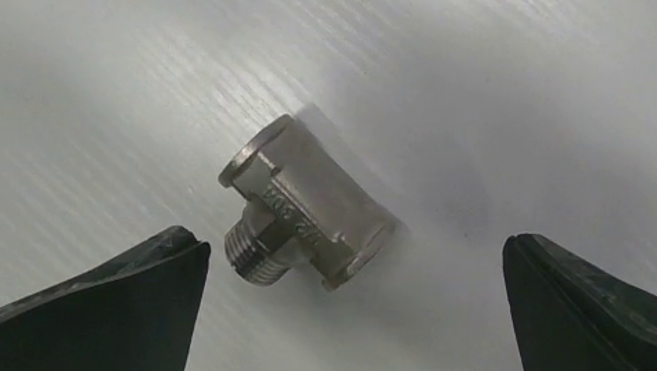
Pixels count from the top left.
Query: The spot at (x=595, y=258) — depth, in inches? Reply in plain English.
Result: The spot at (x=595, y=258) lies at roughly 6.5 inches from the camera.
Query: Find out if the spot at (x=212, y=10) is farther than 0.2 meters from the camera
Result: No
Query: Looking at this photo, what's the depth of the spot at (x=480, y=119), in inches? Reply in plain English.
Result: Seen from the camera, the spot at (x=480, y=119) lies at a depth of 6.4 inches.
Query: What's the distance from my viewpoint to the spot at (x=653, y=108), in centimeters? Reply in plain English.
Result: Looking through the camera, the spot at (x=653, y=108) is about 15.2 centimeters away.
